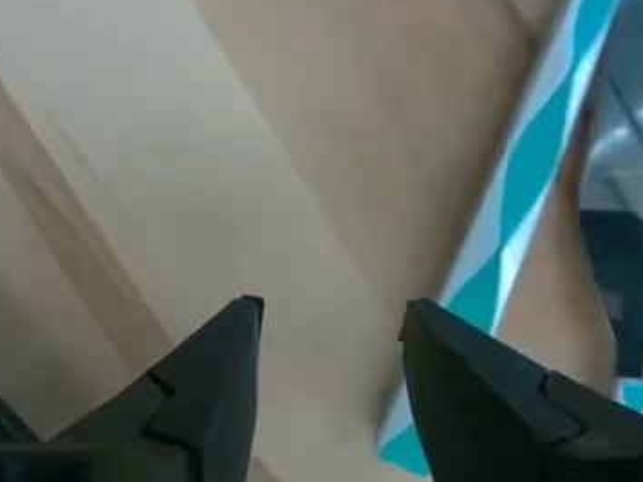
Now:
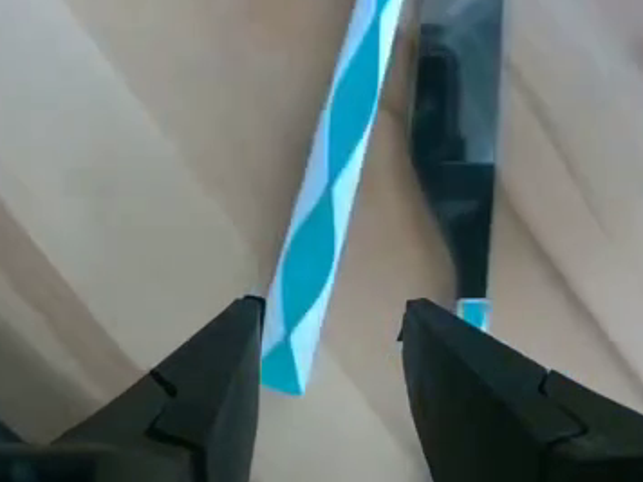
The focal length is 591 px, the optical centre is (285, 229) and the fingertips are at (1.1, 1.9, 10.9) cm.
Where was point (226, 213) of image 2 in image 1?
[366, 280]
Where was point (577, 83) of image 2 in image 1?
out of view
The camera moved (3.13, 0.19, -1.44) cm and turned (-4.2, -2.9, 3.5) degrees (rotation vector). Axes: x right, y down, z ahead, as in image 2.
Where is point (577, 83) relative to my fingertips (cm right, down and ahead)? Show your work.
Same point in image 1: out of view, so can't triangulate
Depth ≈ 11.9 cm
Right of the camera = (x - centre x) × depth / focal length = (577 - 285) × 11.9 / 591 = 5.9 cm
Down from the camera = (y - centre y) × depth / focal length = (83 - 229) × 11.9 / 591 = -2.9 cm
From the fingertips = (right, down, depth) - fingertips = (5.9, -2.9, 11.9) - (1.1, 1.9, 10.9) = (4.8, -4.8, 1.0) cm
If I closed now, would that point be between the fingertips? no
